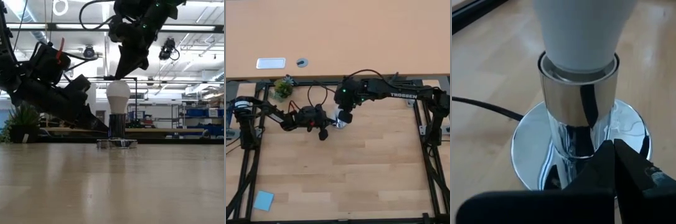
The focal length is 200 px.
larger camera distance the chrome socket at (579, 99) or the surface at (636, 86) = the surface at (636, 86)
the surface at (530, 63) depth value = 24.5 centimetres
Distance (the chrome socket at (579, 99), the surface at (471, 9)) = 32.5 centimetres
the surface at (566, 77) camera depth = 8.9 centimetres
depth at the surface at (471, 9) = 33.7 centimetres
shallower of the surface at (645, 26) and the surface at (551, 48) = the surface at (551, 48)
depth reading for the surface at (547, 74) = 9.1 centimetres
